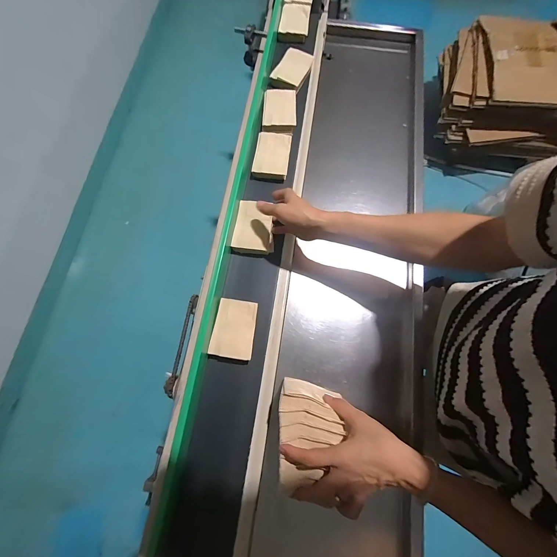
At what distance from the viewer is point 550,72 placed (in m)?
1.13

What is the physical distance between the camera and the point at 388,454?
0.32 m

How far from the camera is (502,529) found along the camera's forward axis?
27.4cm

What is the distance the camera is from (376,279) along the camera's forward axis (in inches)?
20.79

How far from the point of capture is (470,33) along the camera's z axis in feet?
4.33

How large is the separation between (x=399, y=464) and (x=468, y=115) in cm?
154.5

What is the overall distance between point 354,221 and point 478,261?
0.17m

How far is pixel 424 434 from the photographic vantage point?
0.45 metres

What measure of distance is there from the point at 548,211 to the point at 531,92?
140.6 centimetres

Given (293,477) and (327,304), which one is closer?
(293,477)

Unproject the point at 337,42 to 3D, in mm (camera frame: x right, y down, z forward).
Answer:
(158, -636, 716)

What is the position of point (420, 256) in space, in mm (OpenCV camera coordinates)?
(204, -32, 380)

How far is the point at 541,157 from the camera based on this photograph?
4.356ft

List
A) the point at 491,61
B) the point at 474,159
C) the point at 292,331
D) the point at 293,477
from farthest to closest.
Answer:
the point at 474,159, the point at 491,61, the point at 292,331, the point at 293,477

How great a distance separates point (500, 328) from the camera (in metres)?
0.27

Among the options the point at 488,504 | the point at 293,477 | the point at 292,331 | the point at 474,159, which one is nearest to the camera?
the point at 488,504

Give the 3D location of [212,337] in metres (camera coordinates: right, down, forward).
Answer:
(-0.114, 0.103, 0.459)

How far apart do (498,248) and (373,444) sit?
286mm

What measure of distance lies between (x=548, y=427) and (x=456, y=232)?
0.23 m

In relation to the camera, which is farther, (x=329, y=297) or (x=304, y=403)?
(x=329, y=297)

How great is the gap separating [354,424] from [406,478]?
77mm

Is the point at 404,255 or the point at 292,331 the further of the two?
the point at 292,331

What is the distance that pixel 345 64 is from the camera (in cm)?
67.1
